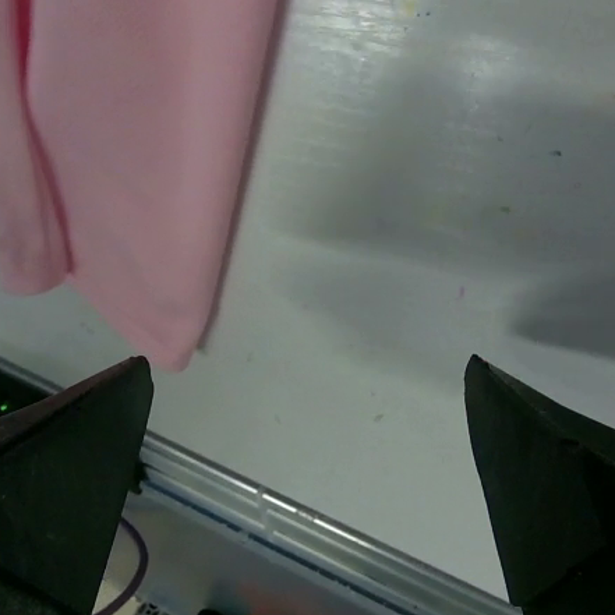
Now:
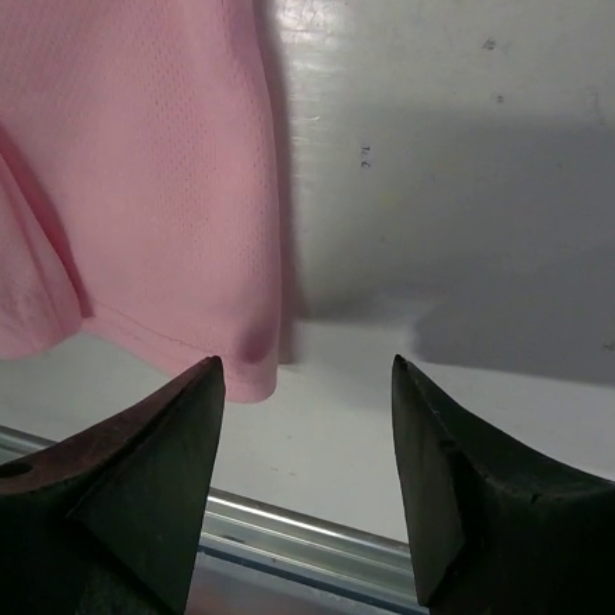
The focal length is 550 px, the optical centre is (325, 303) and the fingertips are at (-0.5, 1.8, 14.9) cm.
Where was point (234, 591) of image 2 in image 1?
[337, 611]
